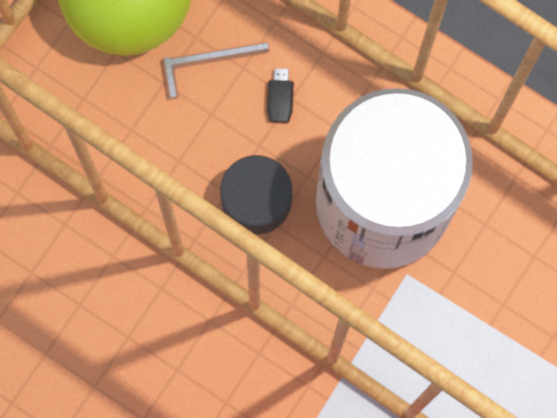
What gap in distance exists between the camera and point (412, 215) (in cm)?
88.6

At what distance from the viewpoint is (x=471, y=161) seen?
89.4 cm

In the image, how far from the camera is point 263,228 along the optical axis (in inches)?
38.51

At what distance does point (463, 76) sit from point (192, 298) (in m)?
0.194

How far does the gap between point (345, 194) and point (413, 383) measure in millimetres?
143

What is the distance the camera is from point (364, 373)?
38.30 inches

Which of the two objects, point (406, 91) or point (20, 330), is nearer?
point (406, 91)

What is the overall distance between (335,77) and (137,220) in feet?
0.448

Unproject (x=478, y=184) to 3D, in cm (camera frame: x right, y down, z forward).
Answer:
(11.0, -1.4, 100.2)

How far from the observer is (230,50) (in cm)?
100.9

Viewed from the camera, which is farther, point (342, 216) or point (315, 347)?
point (315, 347)

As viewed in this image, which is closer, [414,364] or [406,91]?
[414,364]

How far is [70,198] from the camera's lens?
3.277 feet

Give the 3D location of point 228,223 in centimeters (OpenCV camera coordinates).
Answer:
(-2.2, 0.6, 79.2)

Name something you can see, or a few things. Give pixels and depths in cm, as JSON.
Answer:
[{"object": "hex key", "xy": [204, 58], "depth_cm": 100.8}, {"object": "cylinder", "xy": [257, 193], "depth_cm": 97.1}]

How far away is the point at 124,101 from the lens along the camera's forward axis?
3.311 feet

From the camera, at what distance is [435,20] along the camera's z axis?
887 millimetres

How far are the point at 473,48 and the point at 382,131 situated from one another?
2.653 feet
